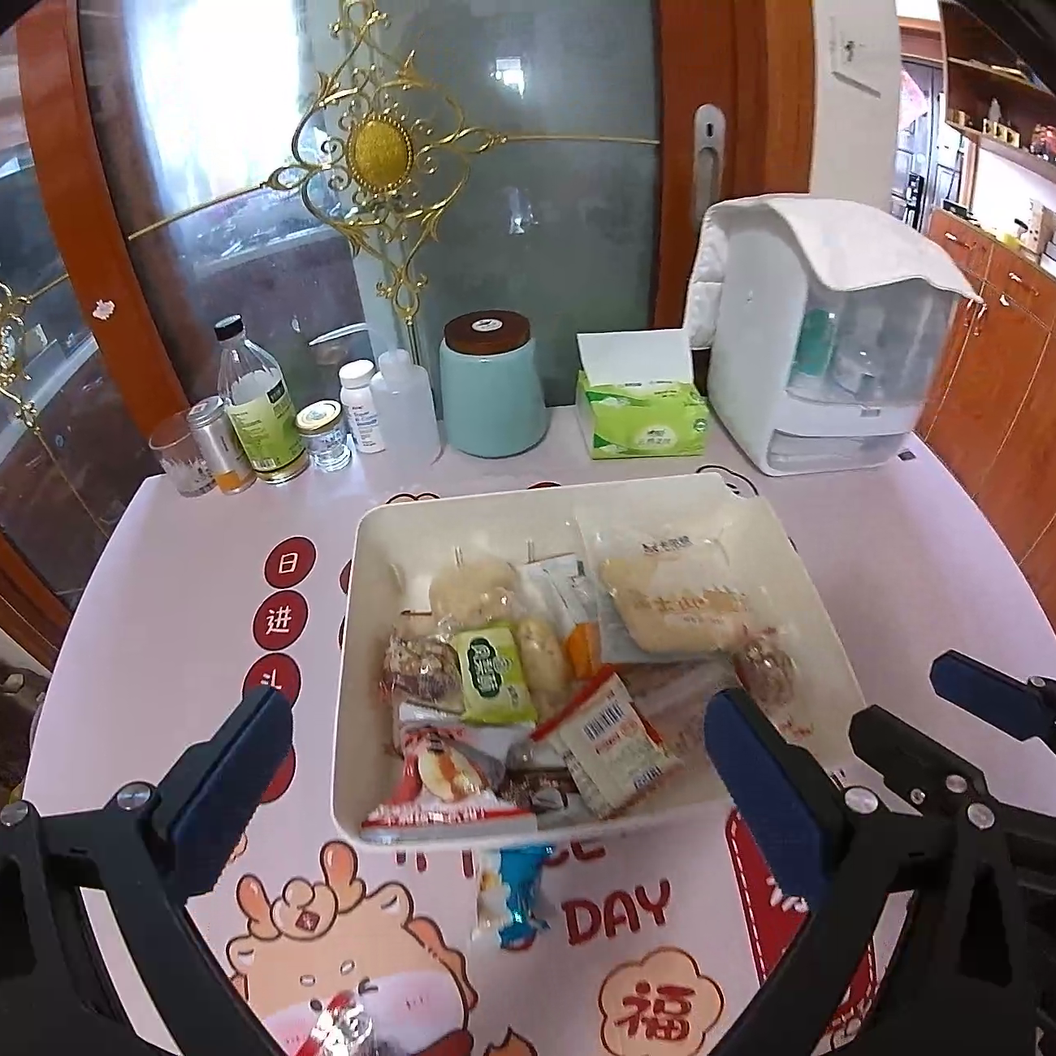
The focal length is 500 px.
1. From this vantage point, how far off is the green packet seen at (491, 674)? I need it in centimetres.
31.7cm from the camera.
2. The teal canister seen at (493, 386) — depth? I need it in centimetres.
Somewhere near 46.8cm.
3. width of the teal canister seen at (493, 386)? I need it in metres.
0.102m or so.
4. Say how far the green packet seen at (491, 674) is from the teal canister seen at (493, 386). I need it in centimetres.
I get 28.3cm.
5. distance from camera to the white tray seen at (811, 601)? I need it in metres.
Estimated at 0.289m.
